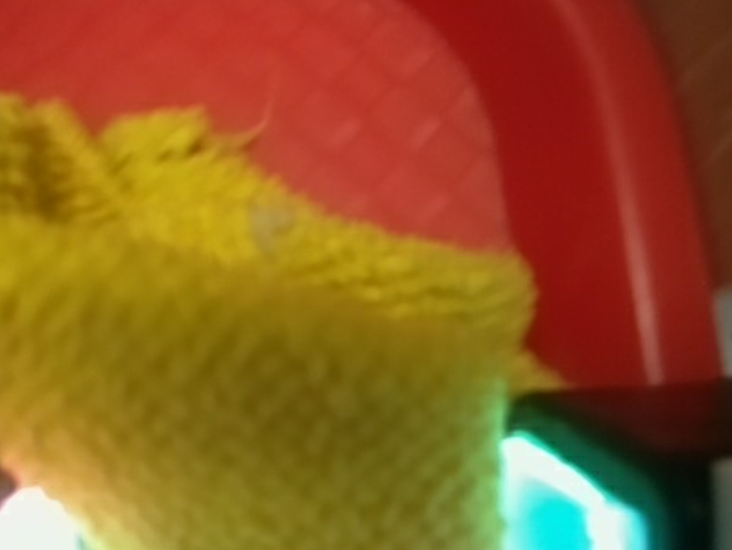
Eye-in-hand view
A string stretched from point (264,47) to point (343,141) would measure 2 centimetres.
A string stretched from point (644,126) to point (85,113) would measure 9 centimetres.
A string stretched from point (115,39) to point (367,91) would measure 4 centimetres.
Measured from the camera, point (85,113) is 10 centimetres away.
